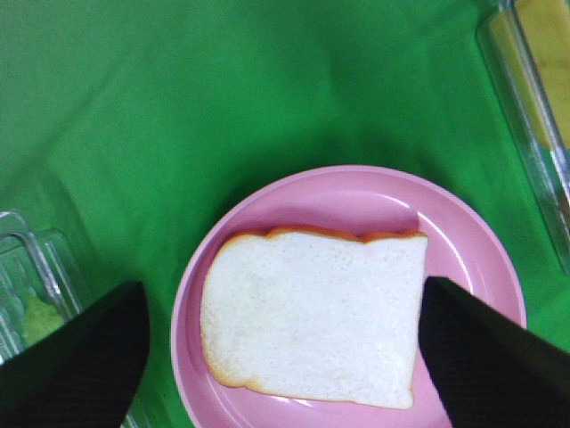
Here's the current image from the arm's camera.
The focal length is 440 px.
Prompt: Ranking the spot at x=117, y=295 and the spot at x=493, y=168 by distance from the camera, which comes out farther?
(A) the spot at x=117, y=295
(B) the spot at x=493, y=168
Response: (B) the spot at x=493, y=168

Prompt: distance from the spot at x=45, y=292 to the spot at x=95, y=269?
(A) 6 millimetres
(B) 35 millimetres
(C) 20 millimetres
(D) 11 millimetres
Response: (B) 35 millimetres

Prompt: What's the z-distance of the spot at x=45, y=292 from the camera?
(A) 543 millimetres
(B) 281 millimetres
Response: (B) 281 millimetres

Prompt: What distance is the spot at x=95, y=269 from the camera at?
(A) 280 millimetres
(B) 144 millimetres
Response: (A) 280 millimetres

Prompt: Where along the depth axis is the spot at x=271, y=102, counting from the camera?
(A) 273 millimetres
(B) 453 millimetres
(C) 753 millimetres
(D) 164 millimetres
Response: (A) 273 millimetres

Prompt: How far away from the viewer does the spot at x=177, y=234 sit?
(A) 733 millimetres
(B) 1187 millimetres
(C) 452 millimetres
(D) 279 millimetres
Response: (D) 279 millimetres

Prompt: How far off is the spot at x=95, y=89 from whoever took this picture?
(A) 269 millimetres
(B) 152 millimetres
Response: (A) 269 millimetres

